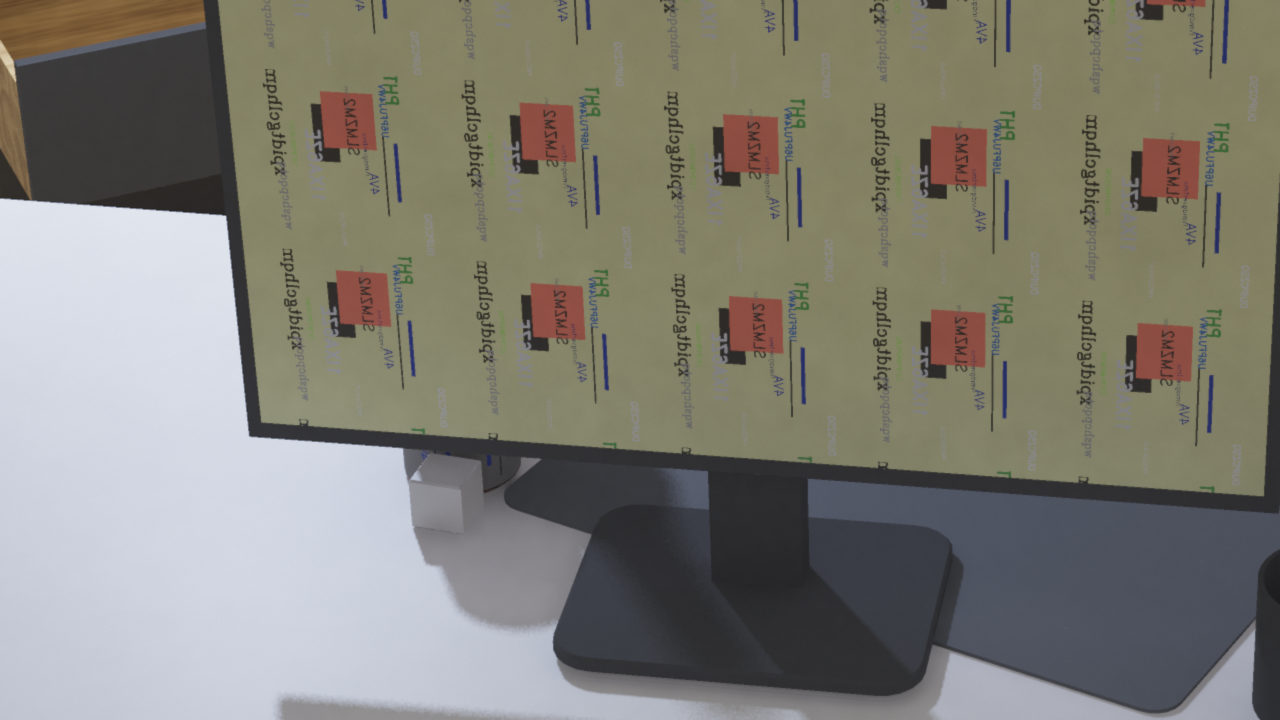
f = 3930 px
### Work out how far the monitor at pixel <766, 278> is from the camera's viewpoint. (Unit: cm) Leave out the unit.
222

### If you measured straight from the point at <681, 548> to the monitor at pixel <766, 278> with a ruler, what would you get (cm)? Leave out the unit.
23

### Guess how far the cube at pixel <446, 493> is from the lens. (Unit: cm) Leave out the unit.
241

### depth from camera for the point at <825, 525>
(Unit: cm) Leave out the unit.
239

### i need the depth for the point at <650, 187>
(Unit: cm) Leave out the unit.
220

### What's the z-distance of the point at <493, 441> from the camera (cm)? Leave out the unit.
231

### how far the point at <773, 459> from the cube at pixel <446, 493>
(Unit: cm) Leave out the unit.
24

